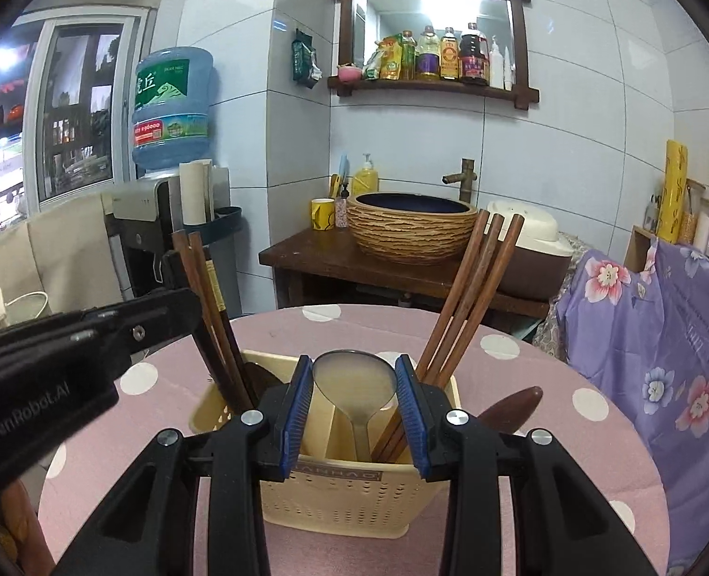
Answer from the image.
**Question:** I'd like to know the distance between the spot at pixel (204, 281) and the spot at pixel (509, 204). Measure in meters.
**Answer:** 0.693 metres

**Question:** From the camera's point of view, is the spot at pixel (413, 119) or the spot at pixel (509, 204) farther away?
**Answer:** the spot at pixel (413, 119)

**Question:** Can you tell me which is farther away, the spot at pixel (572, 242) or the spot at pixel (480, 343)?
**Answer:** the spot at pixel (572, 242)

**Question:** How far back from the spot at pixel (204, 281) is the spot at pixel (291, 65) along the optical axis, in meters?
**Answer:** 0.558 metres

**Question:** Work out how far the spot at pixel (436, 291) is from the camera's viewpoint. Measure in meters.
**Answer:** 0.661 metres

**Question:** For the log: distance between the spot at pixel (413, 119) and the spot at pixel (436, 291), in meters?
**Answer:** 0.687 metres

